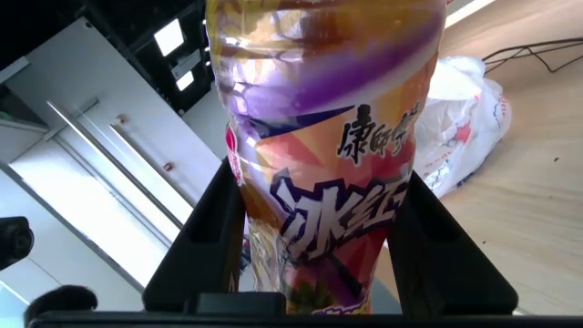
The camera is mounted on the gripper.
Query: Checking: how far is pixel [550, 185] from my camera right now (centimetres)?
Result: 32.7 cm.
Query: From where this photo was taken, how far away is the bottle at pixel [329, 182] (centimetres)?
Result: 7.6 cm.
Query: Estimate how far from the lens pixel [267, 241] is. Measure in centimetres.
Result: 9.6 cm.
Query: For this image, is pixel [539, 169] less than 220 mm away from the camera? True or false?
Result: False.
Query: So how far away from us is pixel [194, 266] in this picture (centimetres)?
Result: 7.2 cm.
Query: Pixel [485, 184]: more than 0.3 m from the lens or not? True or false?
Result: True.
